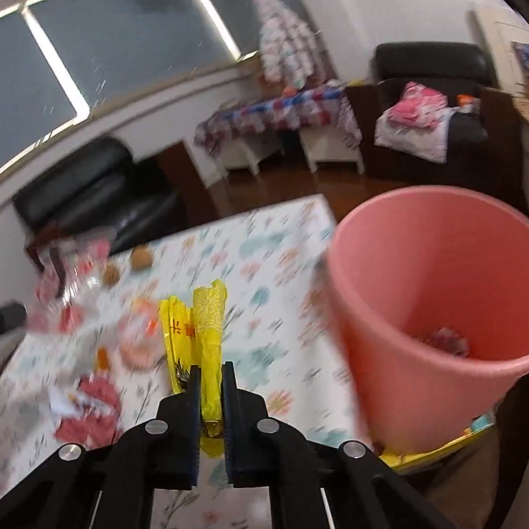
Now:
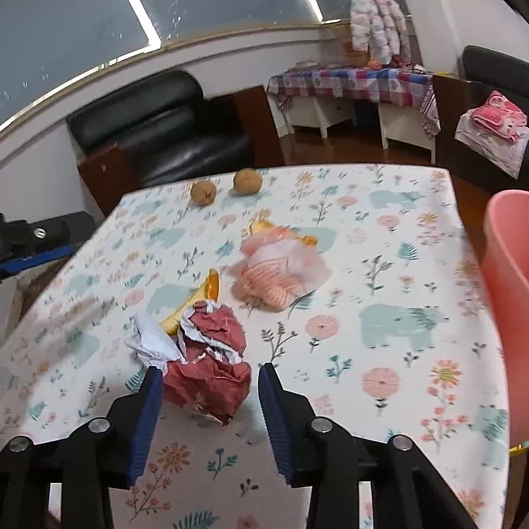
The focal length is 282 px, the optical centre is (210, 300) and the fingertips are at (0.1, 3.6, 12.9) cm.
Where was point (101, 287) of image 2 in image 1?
[41, 366]
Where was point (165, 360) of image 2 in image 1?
[64, 419]
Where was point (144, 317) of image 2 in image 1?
[55, 390]
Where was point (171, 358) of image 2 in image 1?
[68, 414]
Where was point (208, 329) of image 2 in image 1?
[91, 394]
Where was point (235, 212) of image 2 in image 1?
[132, 288]
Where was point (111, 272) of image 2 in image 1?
[47, 353]
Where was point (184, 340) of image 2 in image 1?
[78, 401]
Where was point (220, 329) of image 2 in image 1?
[98, 393]
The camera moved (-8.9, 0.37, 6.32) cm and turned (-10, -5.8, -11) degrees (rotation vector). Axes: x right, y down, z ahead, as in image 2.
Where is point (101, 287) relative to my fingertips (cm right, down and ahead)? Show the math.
In image 1: (41, 366)
Lens distortion: too large to triangulate
Depth ≈ 31.6 cm
Right of the camera ≈ -12.8 cm
Down from the camera ≈ -1.6 cm
From the fingertips = (right, down, depth) - fingertips = (-12.8, -1.6, 31.6) - (0.1, 3.6, 12.9) = (-12.9, -5.2, 18.7) cm
Would closing now pinch that exact spot? no
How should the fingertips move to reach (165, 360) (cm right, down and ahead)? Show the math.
In image 1: (64, 419)
Lens distortion: too large to triangulate
Depth ≈ 16.3 cm
Right of the camera ≈ -2.7 cm
Down from the camera ≈ 3.6 cm
From the fingertips = (right, down, depth) - fingertips = (-2.7, 3.6, 16.3) - (0.1, 3.6, 12.9) = (-2.8, 0.0, 3.4) cm
Would closing now pinch that exact spot? no
